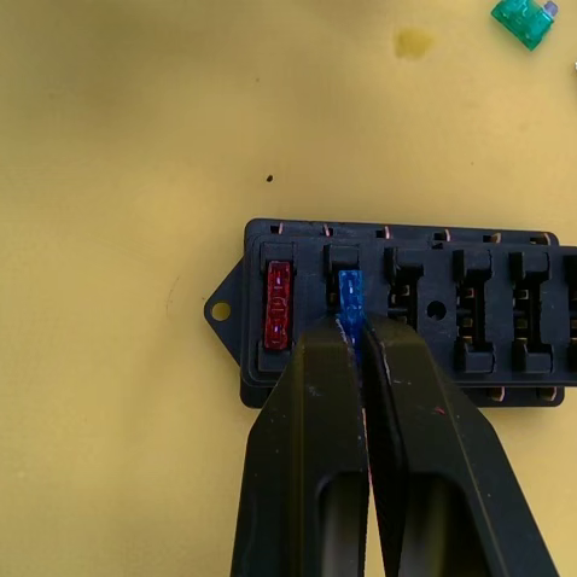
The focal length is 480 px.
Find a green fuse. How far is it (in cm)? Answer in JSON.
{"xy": [523, 18], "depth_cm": 14.9}
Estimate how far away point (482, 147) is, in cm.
14.7
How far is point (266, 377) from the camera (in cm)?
11.3
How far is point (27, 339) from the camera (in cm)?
12.5
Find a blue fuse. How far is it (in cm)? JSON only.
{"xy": [348, 295], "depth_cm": 10.7}
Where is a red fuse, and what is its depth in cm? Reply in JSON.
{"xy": [279, 304], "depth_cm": 10.9}
